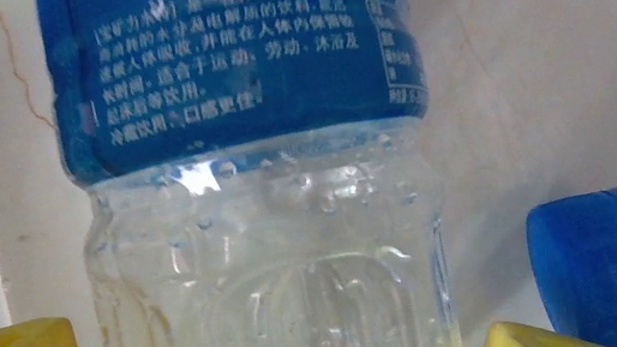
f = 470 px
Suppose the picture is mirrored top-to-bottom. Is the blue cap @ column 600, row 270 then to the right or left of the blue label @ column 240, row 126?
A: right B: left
A
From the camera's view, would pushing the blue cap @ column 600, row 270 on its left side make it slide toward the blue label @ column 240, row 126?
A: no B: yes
A
